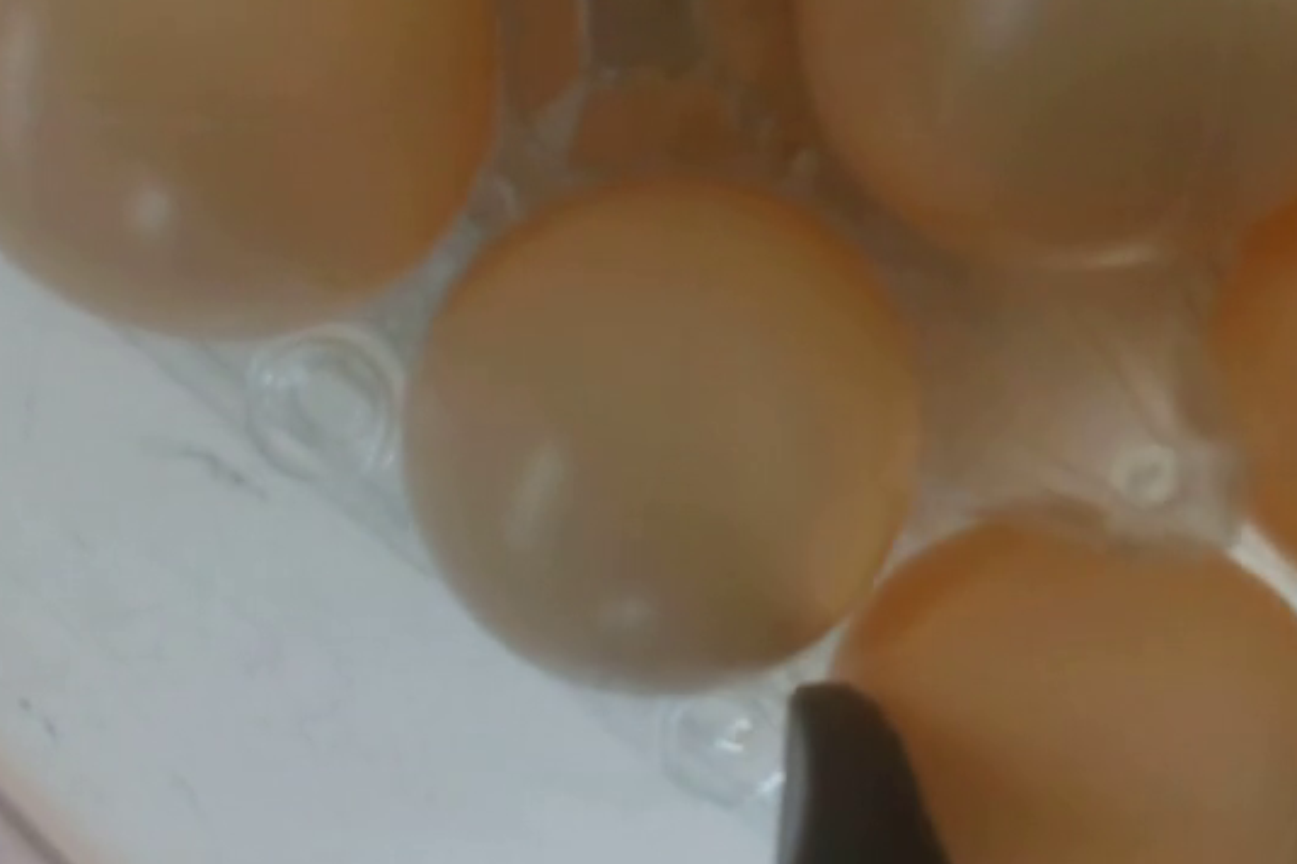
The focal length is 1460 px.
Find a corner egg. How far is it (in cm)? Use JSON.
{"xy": [661, 410], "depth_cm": 12.1}
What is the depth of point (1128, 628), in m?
0.132
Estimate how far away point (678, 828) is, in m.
0.187
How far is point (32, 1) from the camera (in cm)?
11.3
